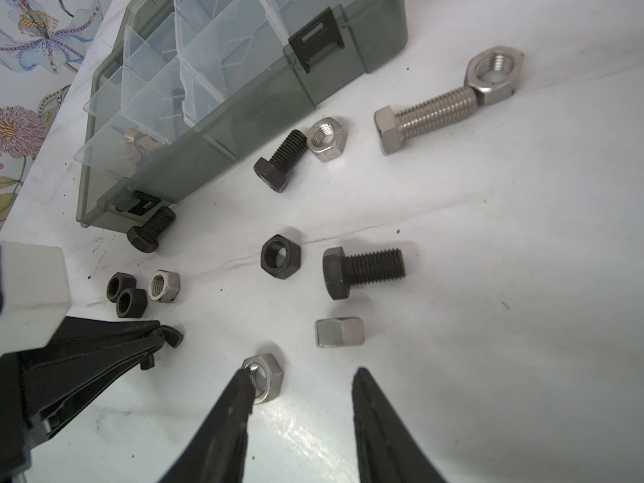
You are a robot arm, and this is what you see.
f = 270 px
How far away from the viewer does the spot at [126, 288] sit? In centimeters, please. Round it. approx. 23 cm
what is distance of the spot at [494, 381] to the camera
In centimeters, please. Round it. approx. 13 cm
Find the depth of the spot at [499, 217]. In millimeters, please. approx. 138 mm
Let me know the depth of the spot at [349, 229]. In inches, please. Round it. approx. 7 in
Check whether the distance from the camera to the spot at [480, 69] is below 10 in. yes
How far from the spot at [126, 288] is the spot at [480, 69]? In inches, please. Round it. approx. 12 in
